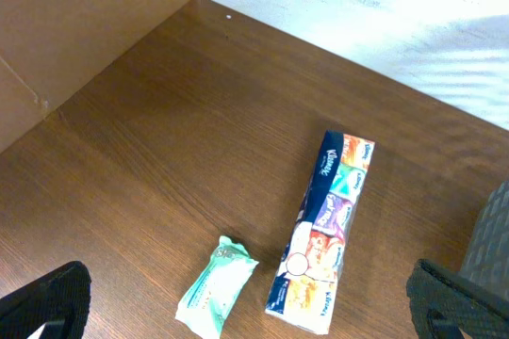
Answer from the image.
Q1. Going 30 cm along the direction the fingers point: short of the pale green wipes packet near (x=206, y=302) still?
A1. No.

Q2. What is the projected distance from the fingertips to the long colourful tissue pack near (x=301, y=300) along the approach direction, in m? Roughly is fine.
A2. 0.18 m or so.

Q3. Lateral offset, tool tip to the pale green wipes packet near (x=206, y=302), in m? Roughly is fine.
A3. Probably 0.07 m left.

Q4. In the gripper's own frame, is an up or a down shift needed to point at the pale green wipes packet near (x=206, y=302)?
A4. Shift down.

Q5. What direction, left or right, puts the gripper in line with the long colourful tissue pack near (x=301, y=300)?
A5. Pretty sure it's right.

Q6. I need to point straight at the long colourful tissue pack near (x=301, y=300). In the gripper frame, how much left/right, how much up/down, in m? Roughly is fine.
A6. Go 0.05 m right and 0.22 m down.

